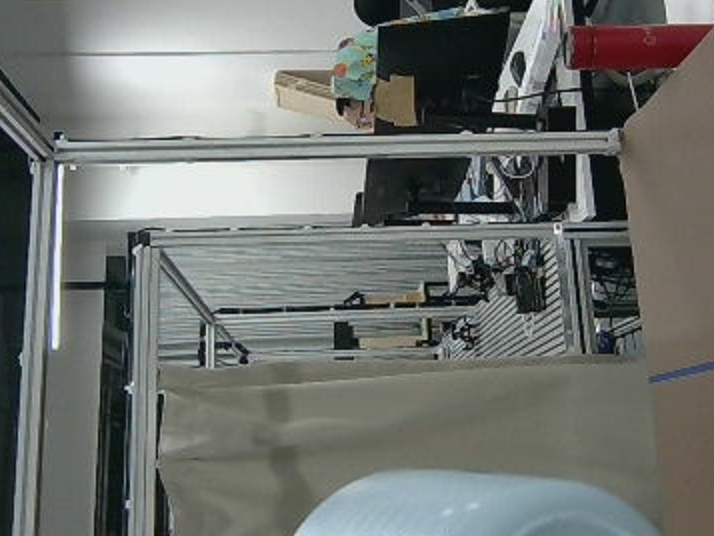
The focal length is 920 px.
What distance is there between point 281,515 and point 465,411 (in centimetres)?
43.1

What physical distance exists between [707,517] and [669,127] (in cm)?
52.5

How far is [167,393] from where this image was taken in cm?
195.4

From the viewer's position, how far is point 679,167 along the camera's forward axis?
124.4 centimetres

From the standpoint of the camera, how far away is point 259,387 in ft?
6.416

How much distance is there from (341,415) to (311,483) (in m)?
0.149

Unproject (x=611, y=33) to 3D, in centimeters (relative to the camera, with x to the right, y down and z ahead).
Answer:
(36.9, -34.1, 131.1)

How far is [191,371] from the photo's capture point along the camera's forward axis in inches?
77.19

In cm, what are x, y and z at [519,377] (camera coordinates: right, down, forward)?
(34.1, 22.8, 195.0)

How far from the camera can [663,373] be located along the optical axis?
1.347m

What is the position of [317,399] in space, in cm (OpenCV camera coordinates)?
(-8.2, 27.1, 195.2)

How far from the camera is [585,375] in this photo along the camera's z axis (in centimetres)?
194.9

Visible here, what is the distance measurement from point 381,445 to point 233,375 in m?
0.341

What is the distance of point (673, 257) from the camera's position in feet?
4.195

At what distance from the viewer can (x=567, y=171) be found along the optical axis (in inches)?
84.51

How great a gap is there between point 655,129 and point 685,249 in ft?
0.649

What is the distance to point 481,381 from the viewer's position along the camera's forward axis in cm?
195.0

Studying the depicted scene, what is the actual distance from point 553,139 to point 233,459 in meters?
0.956
